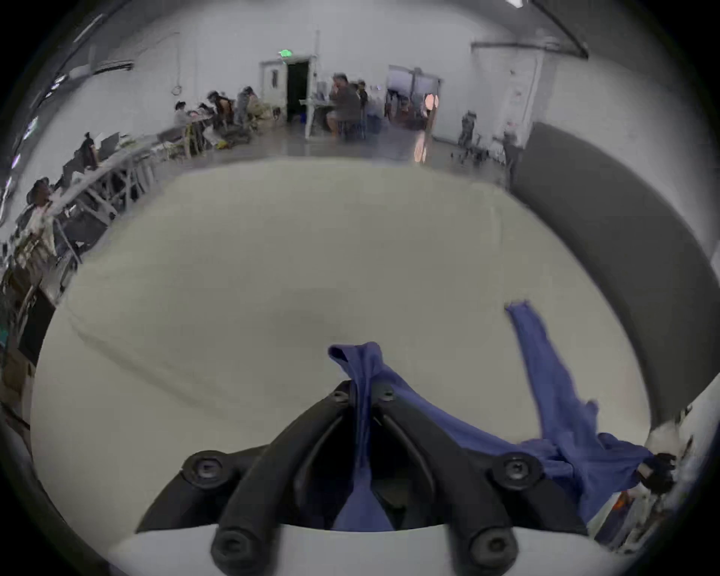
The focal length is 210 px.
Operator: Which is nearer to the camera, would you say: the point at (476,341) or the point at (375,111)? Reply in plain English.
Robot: Of the point at (375,111) and the point at (476,341), the one nearer the lens is the point at (476,341).
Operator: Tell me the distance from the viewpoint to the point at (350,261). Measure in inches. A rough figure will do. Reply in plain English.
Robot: In this image, the depth of the point at (350,261) is roughly 16 in.
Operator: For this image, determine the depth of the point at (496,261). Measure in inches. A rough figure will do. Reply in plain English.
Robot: From where the picture was taken, the point at (496,261) is about 19 in away.
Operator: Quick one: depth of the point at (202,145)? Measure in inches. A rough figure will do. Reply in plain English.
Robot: Measured from the camera, the point at (202,145) is 111 in away.
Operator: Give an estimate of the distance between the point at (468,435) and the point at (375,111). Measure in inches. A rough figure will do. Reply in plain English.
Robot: The actual distance between the point at (468,435) and the point at (375,111) is close to 245 in.
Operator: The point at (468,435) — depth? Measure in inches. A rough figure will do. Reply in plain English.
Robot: From the lens, the point at (468,435) is about 8 in away.
